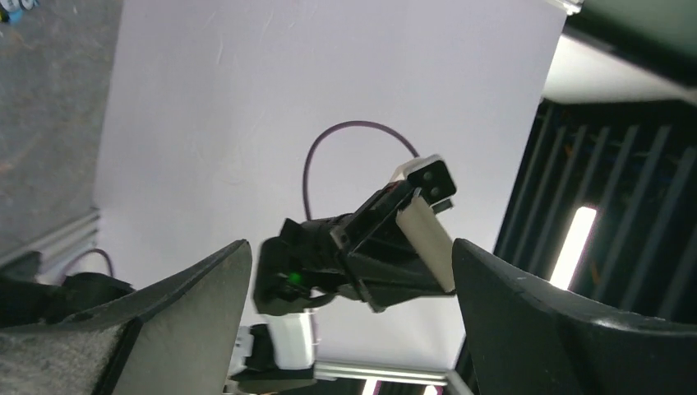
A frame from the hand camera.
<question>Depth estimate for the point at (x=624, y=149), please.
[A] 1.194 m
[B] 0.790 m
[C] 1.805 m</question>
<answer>[C]</answer>
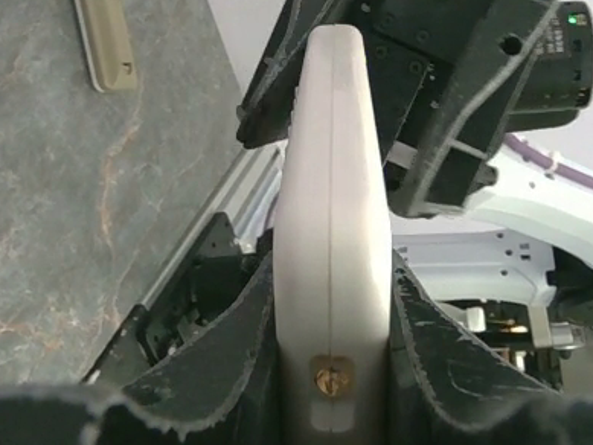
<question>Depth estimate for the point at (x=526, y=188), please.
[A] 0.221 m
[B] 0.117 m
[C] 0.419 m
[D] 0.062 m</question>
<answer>[C]</answer>
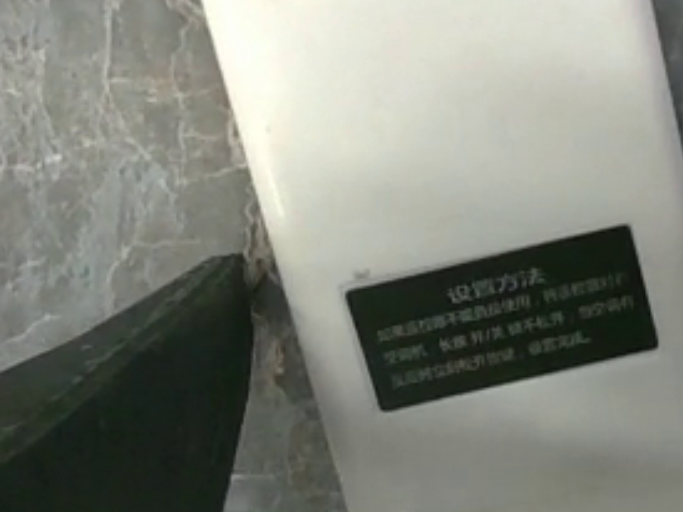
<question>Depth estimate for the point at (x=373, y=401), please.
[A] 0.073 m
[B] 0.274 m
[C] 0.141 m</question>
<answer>[C]</answer>
